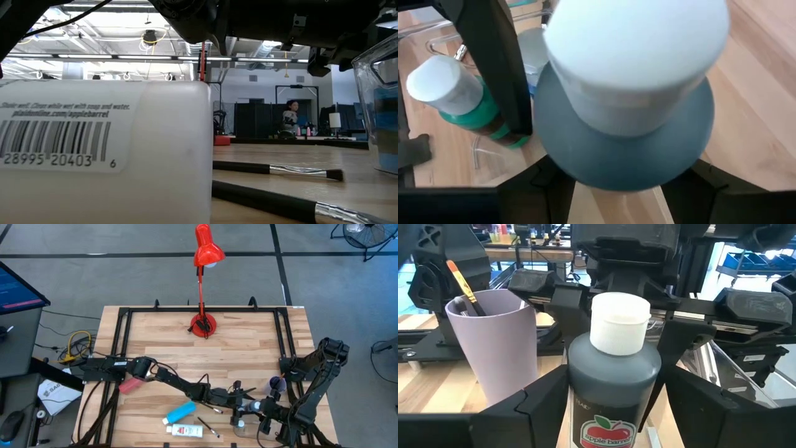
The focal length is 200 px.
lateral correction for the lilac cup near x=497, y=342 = left
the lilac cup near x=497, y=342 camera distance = 6.7 in
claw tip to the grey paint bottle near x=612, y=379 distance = 1.0 in
